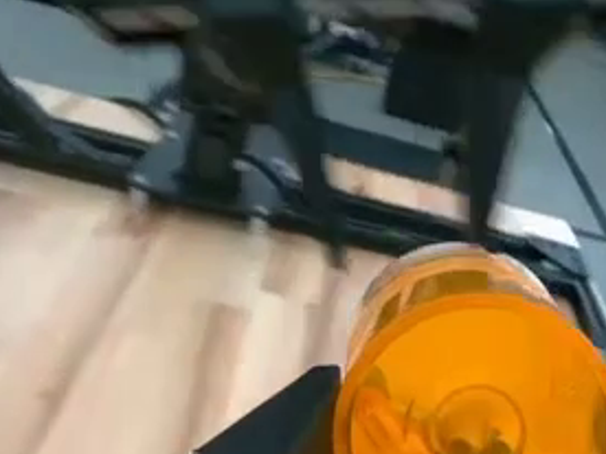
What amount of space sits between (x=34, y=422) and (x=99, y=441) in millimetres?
39

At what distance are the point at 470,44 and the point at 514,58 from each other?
0.069 ft

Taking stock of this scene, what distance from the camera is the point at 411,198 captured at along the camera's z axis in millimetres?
769

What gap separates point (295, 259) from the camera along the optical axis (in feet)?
2.074

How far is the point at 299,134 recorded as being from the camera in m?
0.212

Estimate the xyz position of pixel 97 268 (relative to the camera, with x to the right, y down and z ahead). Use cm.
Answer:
(-15.2, 3.3, 56.7)

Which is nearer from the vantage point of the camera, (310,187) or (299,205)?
(310,187)

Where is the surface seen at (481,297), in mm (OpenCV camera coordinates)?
(24, 9, 93)

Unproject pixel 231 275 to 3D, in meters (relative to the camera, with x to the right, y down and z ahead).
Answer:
(-0.055, 0.040, 0.593)

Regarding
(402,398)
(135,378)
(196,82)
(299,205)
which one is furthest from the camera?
(299,205)

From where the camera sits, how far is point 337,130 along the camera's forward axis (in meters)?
3.079

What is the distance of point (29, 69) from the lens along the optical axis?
292.4cm

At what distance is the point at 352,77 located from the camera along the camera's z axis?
146.47 inches

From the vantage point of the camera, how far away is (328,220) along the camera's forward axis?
222mm

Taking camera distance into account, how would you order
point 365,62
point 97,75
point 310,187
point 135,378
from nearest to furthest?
1. point 310,187
2. point 135,378
3. point 97,75
4. point 365,62

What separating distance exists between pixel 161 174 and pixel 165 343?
0.658 feet

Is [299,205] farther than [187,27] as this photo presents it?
Yes

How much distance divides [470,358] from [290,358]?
17.05 inches

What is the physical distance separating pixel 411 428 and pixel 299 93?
136 millimetres

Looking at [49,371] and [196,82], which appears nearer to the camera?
[49,371]

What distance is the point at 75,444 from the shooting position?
0.419m

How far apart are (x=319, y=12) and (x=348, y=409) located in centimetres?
15.7

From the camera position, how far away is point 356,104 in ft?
11.228
